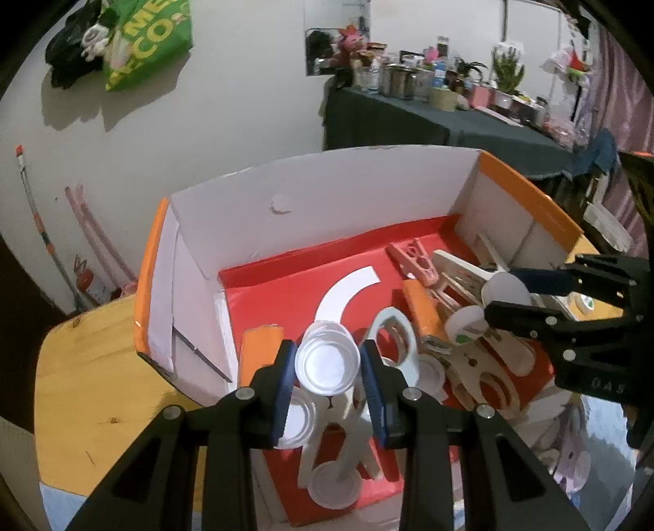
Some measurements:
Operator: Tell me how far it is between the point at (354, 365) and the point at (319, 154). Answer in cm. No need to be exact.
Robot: 14
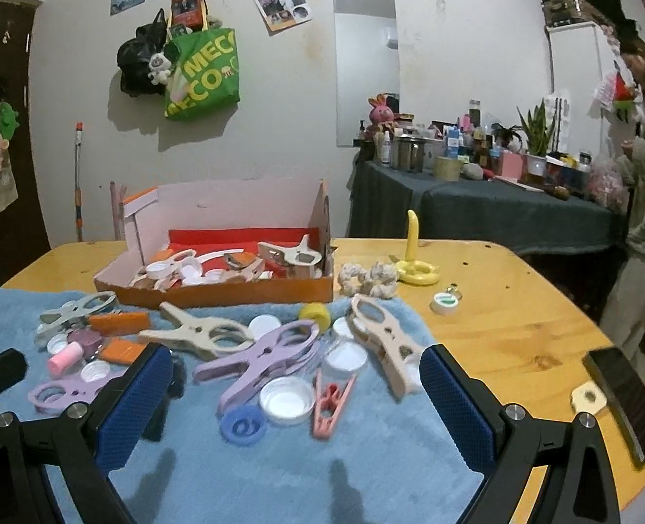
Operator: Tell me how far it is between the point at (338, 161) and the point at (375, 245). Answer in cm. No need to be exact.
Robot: 91
